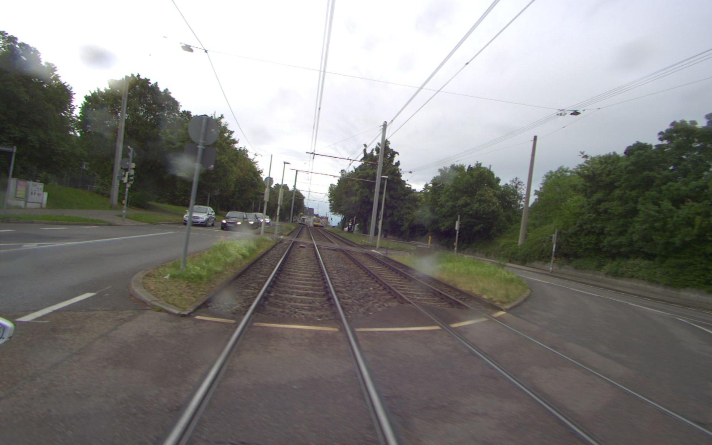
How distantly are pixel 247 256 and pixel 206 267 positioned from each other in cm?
328

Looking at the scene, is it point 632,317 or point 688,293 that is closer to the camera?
point 632,317

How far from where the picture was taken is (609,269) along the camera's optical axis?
84.0 feet

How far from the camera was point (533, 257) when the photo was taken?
33.6 m

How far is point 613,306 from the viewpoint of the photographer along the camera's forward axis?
40.0 ft

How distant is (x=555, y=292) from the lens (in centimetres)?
1415

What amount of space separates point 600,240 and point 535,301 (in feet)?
67.6

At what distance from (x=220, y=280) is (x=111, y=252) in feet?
15.5

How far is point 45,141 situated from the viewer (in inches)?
869

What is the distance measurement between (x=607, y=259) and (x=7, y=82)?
40160 mm

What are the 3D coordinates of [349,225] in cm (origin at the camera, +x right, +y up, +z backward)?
(-133, 113, -5885)

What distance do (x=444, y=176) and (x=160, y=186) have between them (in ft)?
119

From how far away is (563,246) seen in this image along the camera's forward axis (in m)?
30.0

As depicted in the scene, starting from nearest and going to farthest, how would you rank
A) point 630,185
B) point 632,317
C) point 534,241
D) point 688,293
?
point 632,317
point 688,293
point 630,185
point 534,241

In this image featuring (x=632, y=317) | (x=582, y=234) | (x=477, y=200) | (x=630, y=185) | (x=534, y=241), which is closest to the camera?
(x=632, y=317)

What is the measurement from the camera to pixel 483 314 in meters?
7.88

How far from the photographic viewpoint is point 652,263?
2288cm

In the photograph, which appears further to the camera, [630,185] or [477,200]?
[477,200]

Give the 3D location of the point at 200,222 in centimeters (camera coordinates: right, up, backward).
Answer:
(-1229, 77, -2865)

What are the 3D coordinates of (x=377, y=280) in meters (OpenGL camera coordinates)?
(0.65, -1.50, -11.84)

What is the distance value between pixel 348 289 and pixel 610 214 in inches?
1080

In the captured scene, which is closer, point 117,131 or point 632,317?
point 632,317

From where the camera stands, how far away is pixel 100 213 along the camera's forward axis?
25.9 metres
